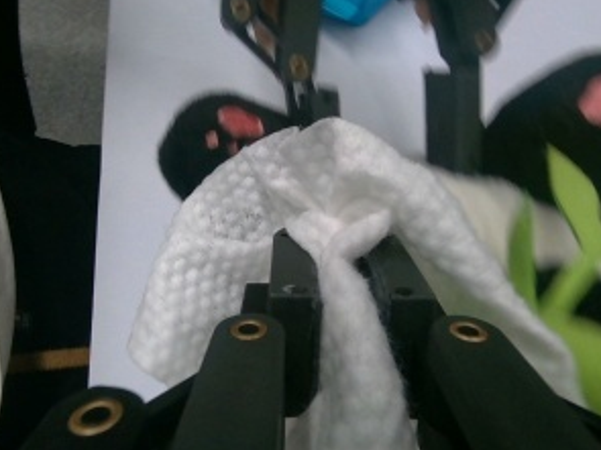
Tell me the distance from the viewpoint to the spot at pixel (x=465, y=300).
9.7cm
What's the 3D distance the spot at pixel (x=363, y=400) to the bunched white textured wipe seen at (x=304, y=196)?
5.2cm
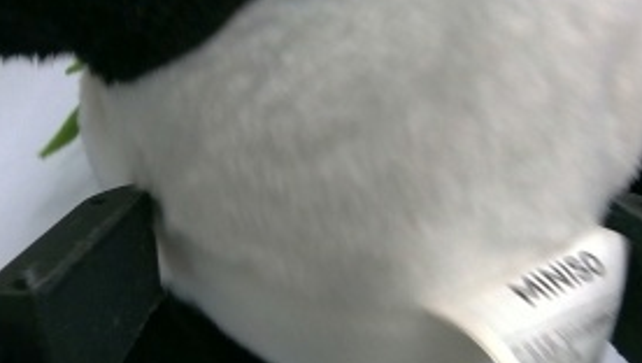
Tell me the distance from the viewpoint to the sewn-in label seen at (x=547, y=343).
6.9cm
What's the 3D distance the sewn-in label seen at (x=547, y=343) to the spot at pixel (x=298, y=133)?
4.8cm
